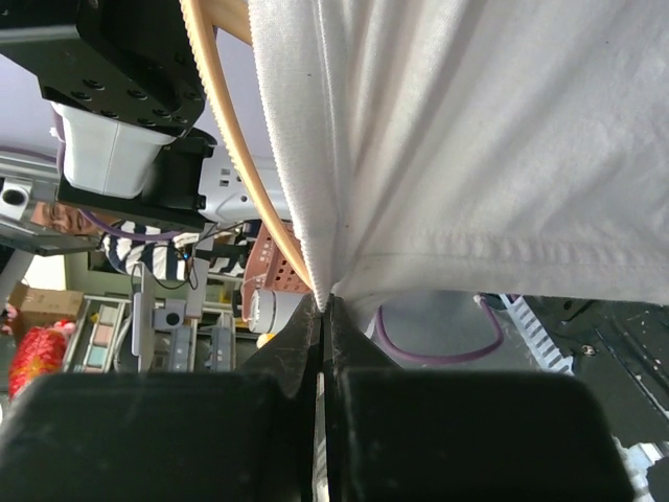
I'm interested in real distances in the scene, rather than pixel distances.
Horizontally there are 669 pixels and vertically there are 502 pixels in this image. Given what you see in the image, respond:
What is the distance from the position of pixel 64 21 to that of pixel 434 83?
10.8 cm

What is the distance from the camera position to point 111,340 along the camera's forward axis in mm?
3710

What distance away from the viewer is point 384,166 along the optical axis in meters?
0.14

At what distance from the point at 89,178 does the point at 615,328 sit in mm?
419

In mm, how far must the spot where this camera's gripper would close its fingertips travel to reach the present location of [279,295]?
507

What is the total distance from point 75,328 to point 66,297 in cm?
32.0

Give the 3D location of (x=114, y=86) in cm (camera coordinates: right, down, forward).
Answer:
(-7.5, -5.9, 14.2)

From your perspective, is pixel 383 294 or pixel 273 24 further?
pixel 383 294

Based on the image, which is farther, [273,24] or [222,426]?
[273,24]

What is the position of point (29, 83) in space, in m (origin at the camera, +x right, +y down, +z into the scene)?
(-0.388, -0.224, 0.526)

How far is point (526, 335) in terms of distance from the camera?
0.41 metres

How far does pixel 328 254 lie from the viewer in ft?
0.42

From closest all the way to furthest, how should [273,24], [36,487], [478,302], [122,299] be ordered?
[36,487] < [273,24] < [478,302] < [122,299]

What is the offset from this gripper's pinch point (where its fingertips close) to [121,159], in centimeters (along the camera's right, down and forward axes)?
(-12.9, -7.9, 10.9)

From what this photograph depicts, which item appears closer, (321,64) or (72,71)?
(321,64)

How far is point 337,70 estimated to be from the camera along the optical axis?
11.3 cm

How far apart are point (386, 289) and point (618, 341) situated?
27.9 cm

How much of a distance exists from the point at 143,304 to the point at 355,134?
516mm

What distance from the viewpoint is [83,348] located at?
3.56 metres

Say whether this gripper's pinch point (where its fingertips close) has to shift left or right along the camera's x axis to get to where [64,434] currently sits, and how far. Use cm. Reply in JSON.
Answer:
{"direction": "left", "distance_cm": 1.8}

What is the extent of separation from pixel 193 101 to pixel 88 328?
419.3cm

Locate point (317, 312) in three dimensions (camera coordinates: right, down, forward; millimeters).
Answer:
(-3, 17, 124)

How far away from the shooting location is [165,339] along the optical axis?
3.95 m

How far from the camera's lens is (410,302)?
61.5 centimetres

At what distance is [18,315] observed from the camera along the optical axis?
3.48 meters

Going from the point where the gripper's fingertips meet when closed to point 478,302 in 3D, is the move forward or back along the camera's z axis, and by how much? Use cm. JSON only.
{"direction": "forward", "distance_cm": 32.2}

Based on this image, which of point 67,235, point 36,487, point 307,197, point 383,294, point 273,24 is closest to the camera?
point 36,487
